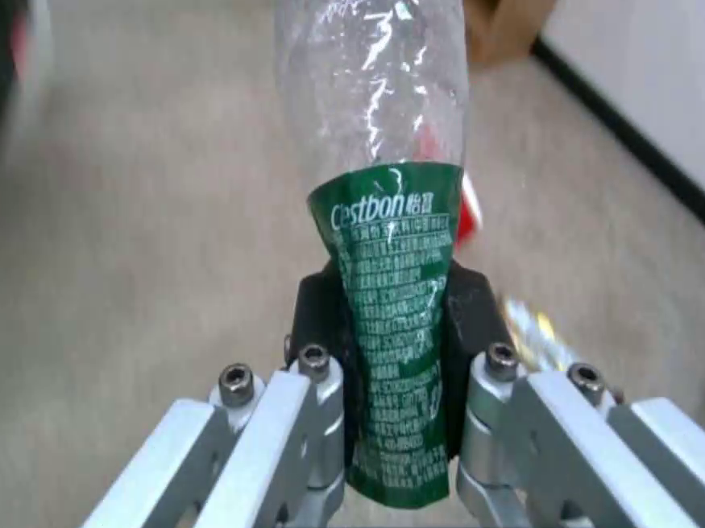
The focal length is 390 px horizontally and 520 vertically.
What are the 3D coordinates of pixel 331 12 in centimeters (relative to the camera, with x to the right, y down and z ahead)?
(-0.6, -5.0, 10.4)

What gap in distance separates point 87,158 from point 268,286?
0.244 meters

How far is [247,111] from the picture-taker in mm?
599

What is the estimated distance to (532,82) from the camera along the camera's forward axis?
1040 mm

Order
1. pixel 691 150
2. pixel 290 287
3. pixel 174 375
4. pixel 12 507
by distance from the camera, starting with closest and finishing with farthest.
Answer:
pixel 12 507 → pixel 174 375 → pixel 290 287 → pixel 691 150

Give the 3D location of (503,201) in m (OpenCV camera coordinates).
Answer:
(0.277, -0.086, 0.721)

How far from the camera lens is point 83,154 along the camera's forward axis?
0.460 m

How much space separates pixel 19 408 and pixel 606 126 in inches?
50.19

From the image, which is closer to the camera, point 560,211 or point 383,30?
point 383,30

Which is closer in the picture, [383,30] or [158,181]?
[383,30]

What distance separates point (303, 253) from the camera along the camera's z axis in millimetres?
502

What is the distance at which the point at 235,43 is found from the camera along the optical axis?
2.206 feet

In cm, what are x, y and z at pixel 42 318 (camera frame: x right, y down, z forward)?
(-28.9, 3.8, 35.8)

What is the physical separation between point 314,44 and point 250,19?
2.316ft

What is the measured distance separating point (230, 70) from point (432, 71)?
0.603 m

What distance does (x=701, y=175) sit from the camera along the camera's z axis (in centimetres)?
96.3

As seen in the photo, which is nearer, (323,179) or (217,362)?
(323,179)

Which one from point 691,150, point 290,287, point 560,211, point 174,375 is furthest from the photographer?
point 691,150

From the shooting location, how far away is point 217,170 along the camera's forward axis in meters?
0.521

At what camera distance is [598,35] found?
103.4 centimetres

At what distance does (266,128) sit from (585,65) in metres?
0.938

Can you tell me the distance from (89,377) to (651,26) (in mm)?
1242

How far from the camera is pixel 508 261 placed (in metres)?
0.638
